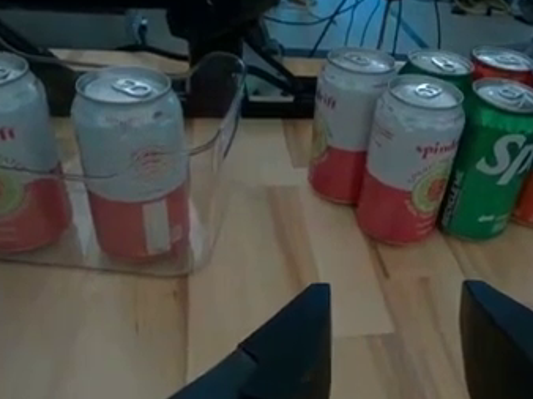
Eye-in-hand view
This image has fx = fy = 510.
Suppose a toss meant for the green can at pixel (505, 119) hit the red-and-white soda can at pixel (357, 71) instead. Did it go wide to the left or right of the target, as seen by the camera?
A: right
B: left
B: left
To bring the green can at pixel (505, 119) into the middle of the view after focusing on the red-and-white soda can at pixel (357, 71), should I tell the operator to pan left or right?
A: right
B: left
A: right
